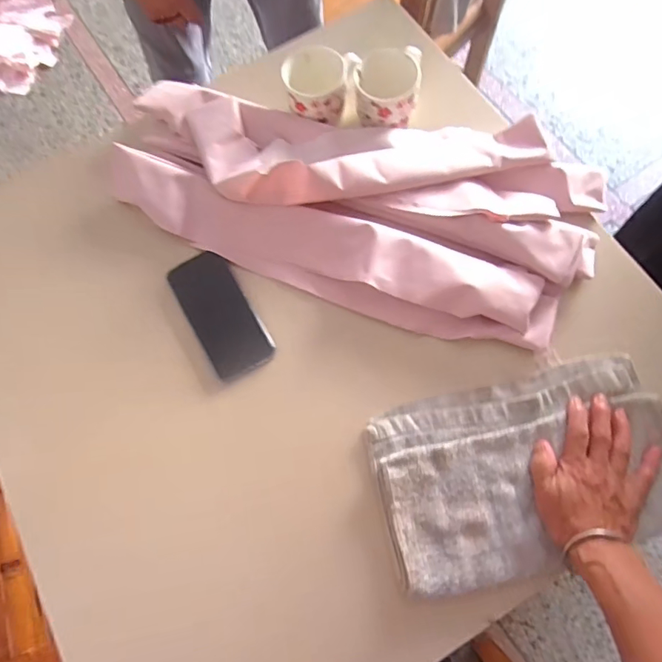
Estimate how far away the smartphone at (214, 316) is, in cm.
62.0
